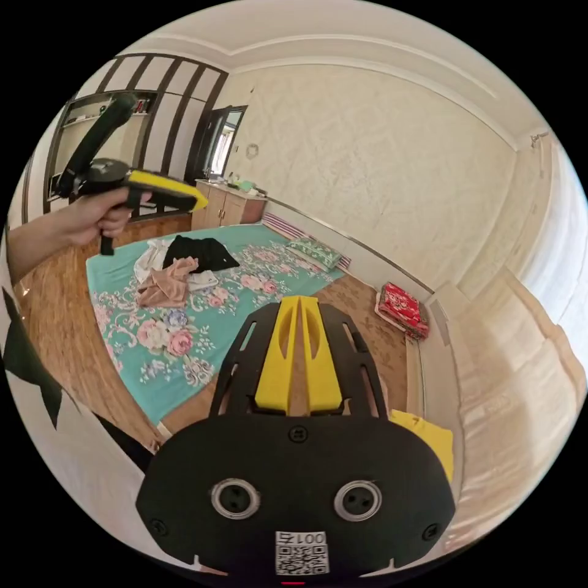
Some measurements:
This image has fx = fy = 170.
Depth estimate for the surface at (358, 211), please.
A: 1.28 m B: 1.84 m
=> B
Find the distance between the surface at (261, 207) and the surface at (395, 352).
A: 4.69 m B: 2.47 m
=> B
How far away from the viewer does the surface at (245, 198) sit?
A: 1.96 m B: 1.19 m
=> A
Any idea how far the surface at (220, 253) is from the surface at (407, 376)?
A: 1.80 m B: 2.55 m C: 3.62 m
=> A
